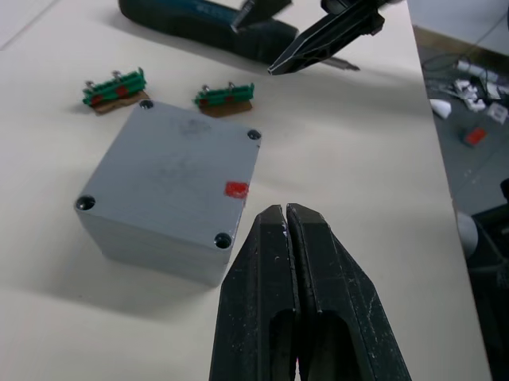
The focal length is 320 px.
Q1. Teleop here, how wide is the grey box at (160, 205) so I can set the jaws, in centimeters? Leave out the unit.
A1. 7.1

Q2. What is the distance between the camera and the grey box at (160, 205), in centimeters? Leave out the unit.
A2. 14.2

